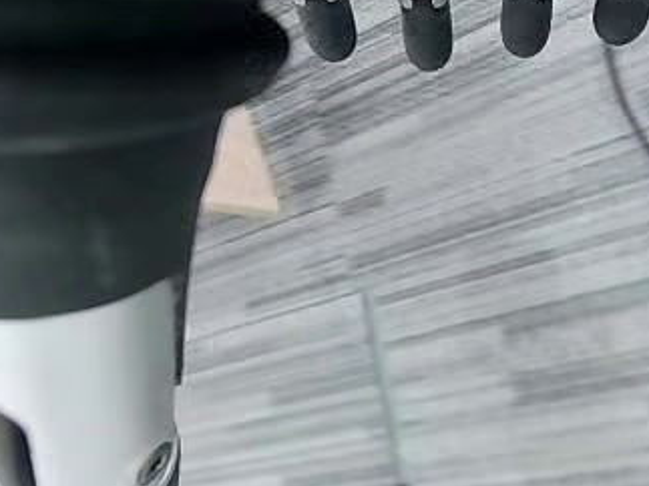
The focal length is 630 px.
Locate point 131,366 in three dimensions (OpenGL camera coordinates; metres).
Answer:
(-0.021, -0.014, -0.076)

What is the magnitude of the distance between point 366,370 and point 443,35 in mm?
625

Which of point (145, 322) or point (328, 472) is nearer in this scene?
point (145, 322)

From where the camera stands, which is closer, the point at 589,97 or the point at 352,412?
the point at 589,97

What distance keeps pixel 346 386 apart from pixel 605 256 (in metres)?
0.34

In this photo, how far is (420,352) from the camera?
2.386 feet

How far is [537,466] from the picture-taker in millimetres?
652

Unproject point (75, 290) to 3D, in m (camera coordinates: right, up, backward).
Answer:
(-0.022, -0.004, -0.062)

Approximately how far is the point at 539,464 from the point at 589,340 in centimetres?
14.0

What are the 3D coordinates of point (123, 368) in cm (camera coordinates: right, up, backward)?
(-2.2, -1.4, -7.5)

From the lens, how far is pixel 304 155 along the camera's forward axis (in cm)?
82.9

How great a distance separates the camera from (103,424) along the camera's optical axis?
80 millimetres

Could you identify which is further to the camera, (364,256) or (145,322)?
(364,256)

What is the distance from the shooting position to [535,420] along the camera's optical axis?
656 mm

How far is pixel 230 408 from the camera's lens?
86.4 centimetres

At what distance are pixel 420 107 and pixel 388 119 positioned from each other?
0.145 feet

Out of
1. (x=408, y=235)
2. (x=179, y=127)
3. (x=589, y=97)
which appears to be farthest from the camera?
(x=408, y=235)

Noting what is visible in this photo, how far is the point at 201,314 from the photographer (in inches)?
35.42

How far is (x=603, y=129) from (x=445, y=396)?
0.34 metres

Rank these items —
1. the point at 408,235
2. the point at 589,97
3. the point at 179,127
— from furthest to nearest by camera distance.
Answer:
the point at 408,235 > the point at 589,97 > the point at 179,127

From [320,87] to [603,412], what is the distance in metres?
0.51

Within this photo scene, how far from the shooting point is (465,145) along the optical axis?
0.71 metres

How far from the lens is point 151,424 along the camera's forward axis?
91 mm
